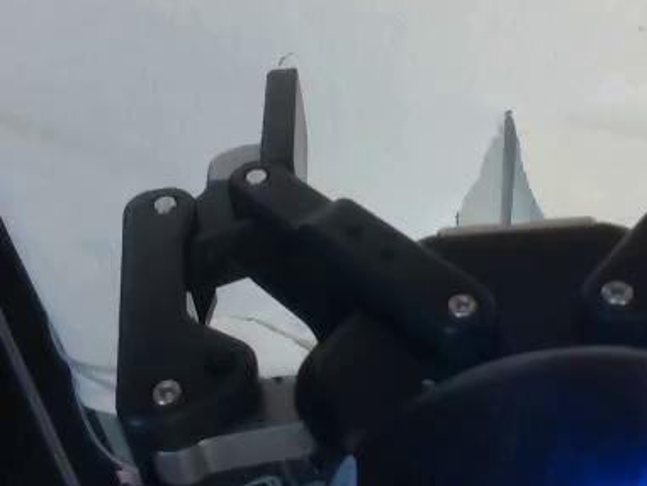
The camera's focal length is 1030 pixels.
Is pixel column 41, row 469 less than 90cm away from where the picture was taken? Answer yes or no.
No.
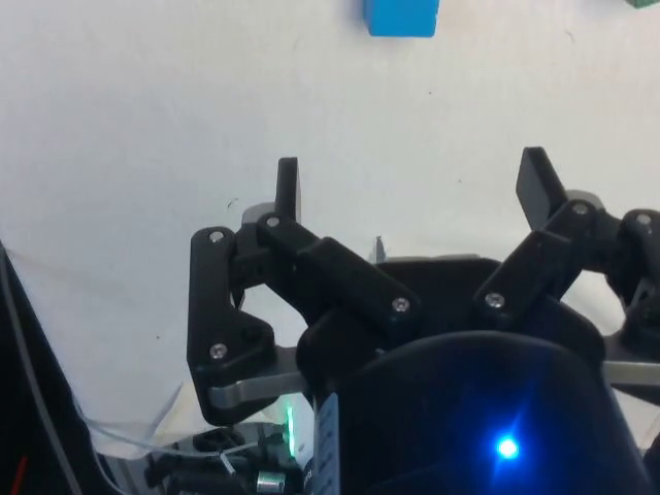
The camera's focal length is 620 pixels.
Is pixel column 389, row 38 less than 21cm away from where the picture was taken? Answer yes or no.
No.
